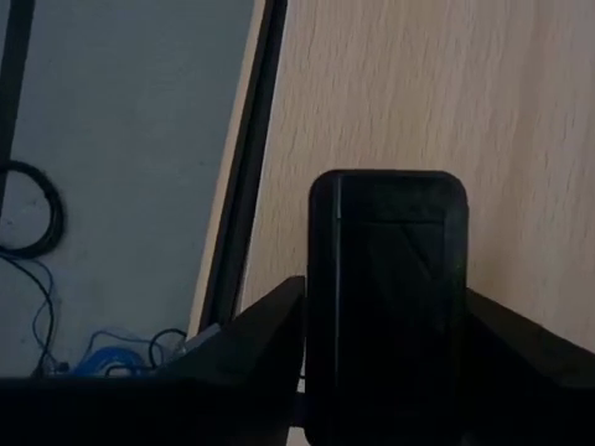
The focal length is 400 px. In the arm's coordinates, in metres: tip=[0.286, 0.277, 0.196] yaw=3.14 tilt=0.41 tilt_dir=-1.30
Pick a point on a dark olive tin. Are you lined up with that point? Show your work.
Dark olive tin: pixel (391, 285)
Going straight down, the gripper lands at: (374, 296)
Gap right in the image ≈ 0.004 m
Gap up in the image ≈ 0.007 m
Image right, in the arm's axes = (cos(yaw), sin(yaw)) = (cos(3.14), sin(3.14)) = (-1.000, 0.002)
Image up, in the arm's axes = (-sin(yaw), cos(yaw)) = (-0.002, -1.000)
Move = gap right × image right + gap up × image up = 0.004 × (-1.000, 0.002) + 0.007 × (-0.002, -1.000) = (-0.004, -0.007) m
New position = tip + move = (0.286, 0.277) + (-0.004, -0.007) = (0.282, 0.270) m
Length of the move = √((-0.004)² + (-0.007)²) = 0.008 m
Lined up (within 0.02 m)? 0.008 < 0.02, so yes
